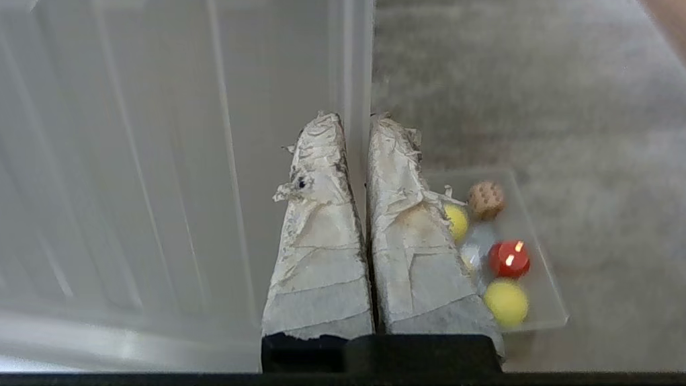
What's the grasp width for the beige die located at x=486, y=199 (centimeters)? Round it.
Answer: 6 cm.
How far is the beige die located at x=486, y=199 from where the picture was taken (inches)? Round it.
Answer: 29 in.
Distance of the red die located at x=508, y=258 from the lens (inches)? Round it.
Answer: 27 in.
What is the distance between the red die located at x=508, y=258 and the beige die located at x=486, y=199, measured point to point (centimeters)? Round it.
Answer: 11 cm.
